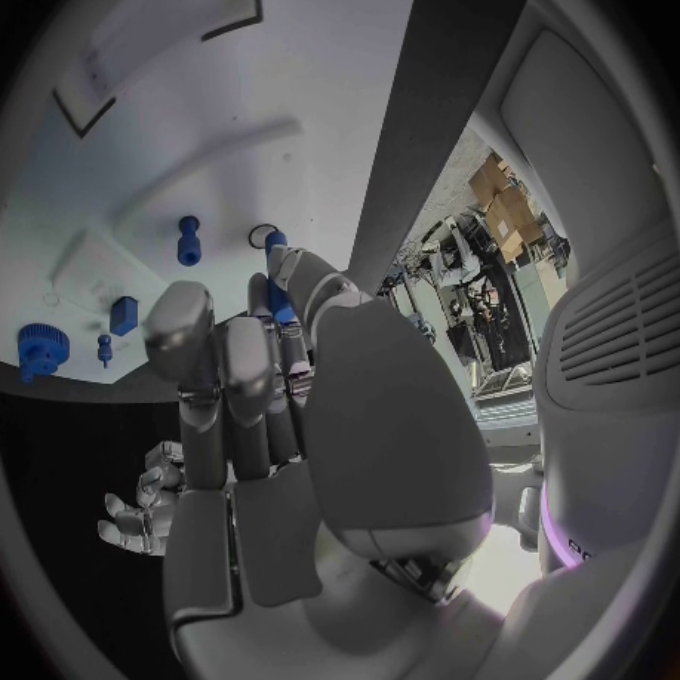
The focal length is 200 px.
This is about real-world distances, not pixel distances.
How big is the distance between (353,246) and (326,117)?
0.14 metres

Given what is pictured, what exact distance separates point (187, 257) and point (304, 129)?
0.263 feet

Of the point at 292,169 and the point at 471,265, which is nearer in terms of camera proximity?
the point at 292,169

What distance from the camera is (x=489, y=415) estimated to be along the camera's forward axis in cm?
277.2

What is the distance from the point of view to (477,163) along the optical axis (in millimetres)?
1345

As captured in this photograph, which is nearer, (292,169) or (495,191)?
(292,169)

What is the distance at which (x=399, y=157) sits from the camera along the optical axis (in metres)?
0.12

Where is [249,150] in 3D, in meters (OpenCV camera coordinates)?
(-0.041, -0.071, 0.070)

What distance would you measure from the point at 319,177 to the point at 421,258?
298.5 cm

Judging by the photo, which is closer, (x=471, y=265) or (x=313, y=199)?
(x=313, y=199)

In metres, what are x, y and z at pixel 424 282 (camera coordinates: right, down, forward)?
(1.384, -0.755, 3.041)

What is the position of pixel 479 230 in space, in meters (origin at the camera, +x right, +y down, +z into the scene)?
(1.988, -1.245, 2.274)

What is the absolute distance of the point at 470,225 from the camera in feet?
7.61

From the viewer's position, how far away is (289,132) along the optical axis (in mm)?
75

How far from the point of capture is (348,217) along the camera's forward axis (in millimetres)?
157

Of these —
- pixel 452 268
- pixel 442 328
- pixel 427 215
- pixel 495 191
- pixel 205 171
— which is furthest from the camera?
pixel 442 328

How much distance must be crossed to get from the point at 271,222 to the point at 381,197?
0.10 meters

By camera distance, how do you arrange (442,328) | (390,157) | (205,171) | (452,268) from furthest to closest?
(442,328) > (452,268) > (390,157) > (205,171)

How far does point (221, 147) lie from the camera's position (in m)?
0.06

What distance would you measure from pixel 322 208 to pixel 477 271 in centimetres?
294.2

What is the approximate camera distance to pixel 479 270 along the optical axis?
2256mm

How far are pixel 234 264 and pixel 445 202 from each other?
7.922 ft

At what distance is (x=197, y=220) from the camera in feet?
0.28
